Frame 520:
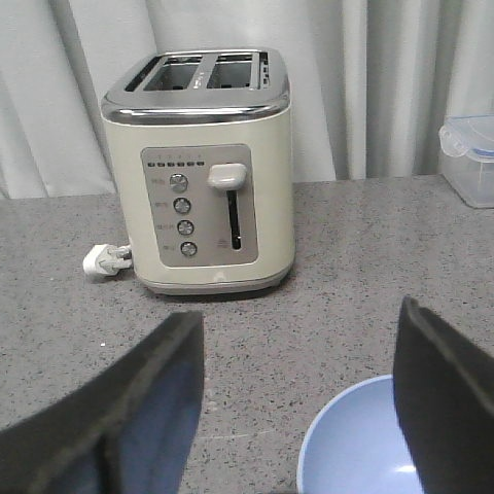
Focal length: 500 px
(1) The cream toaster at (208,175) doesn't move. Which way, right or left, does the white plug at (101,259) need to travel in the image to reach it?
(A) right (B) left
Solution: A
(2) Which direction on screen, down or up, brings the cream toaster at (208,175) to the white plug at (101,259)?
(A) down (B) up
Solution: A
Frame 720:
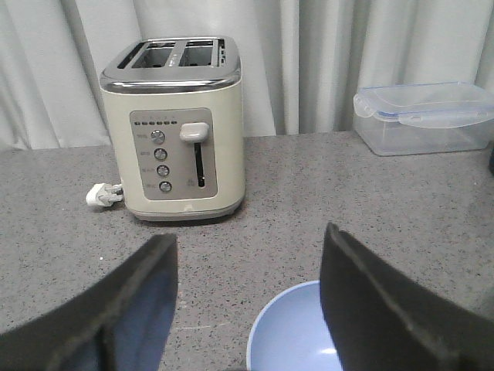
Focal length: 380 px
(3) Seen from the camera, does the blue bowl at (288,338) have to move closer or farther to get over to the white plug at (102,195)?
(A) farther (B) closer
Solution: A
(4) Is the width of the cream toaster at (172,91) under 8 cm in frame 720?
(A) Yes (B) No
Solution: B
